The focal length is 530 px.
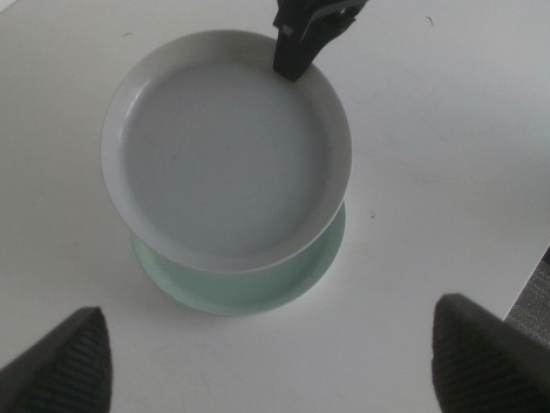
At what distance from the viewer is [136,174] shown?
387mm

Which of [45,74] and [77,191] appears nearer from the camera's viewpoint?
[77,191]

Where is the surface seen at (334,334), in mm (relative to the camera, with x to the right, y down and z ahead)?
(49, 104, 434)

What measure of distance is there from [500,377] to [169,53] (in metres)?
0.353

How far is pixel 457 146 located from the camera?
523 mm

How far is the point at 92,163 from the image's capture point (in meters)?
0.530

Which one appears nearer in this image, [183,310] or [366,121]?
[183,310]

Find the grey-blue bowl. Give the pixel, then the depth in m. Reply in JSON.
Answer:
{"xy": [226, 150], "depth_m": 0.393}

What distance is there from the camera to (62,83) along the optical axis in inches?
23.17

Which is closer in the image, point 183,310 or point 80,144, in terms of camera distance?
point 183,310

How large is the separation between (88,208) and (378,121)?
0.296 metres

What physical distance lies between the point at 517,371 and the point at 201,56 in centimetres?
35.8

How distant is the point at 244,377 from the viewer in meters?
0.417

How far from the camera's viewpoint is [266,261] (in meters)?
0.369

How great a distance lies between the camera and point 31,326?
43.3cm

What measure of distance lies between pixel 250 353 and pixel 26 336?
183 millimetres

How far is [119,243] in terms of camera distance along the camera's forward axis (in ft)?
1.565

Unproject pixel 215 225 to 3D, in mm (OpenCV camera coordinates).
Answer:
(-43, 14, 379)
